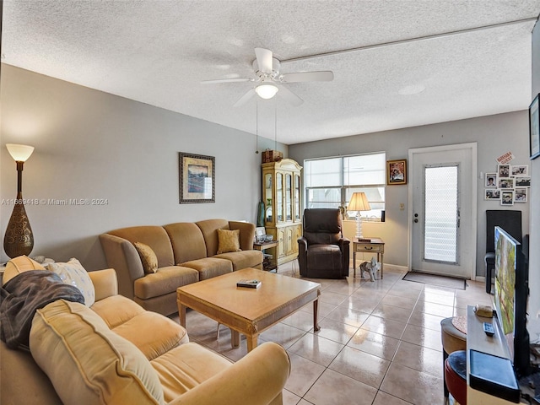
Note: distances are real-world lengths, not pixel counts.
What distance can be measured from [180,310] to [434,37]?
3.12 m

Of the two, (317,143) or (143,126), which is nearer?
(143,126)

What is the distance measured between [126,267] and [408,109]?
412 cm

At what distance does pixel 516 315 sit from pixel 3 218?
12.4 feet

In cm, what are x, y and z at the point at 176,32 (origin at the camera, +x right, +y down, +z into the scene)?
(-71, -130, 200)

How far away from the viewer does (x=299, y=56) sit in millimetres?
2330

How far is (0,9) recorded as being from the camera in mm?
584

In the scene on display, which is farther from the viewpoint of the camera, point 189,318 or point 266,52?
point 189,318

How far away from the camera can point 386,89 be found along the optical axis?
3.02 meters

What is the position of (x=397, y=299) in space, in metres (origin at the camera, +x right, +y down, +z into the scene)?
(1.65, 1.25, 3.38)

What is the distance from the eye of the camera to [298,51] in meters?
2.26

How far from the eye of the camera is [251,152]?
5098 mm

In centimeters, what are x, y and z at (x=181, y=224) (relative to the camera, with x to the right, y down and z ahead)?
(-127, 31, 379)

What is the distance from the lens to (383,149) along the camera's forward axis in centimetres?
492

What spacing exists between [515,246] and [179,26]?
2.40 metres

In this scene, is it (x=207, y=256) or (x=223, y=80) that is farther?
(x=207, y=256)

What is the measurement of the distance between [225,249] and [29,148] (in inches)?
97.8

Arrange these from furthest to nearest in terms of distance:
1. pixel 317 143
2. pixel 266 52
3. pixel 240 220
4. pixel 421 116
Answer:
pixel 317 143 > pixel 240 220 > pixel 421 116 > pixel 266 52

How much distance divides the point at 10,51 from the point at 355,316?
413cm

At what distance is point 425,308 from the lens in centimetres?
310

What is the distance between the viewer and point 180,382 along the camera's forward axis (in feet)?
4.22

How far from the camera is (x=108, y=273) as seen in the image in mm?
2328

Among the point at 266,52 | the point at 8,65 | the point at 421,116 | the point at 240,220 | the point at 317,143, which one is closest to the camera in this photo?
the point at 266,52
